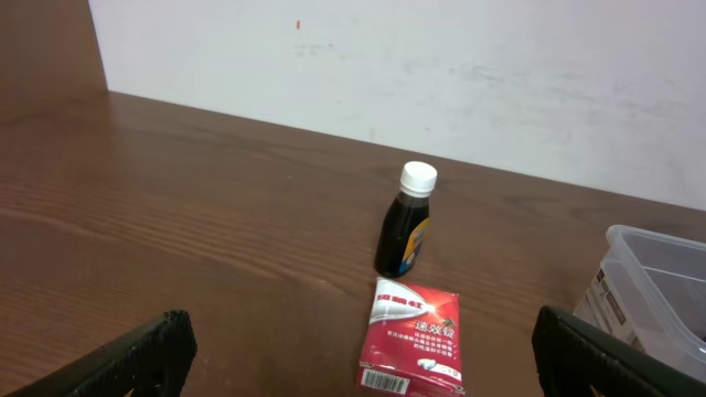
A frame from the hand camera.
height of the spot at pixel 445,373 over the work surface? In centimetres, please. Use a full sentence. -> Measured up from the work surface, the spot at pixel 445,373 is at 3.6 cm.
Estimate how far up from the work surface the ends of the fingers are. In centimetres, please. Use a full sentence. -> The tool tip's height over the work surface is 16.7 cm.
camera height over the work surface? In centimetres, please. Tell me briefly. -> The lens's height over the work surface is 24.6 cm.
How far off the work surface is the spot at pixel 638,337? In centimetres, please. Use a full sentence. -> Measured up from the work surface, the spot at pixel 638,337 is at 6.5 cm.
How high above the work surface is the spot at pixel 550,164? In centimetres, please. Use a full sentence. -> The spot at pixel 550,164 is 3.0 cm above the work surface.
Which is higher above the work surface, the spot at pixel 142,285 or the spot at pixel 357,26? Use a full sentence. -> Of the spot at pixel 142,285 and the spot at pixel 357,26, the spot at pixel 357,26 is higher.
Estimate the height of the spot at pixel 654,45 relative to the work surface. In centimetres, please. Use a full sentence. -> The spot at pixel 654,45 is 22.1 cm above the work surface.
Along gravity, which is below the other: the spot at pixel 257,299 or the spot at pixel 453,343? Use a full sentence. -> Of the spot at pixel 257,299 and the spot at pixel 453,343, the spot at pixel 257,299 is lower.
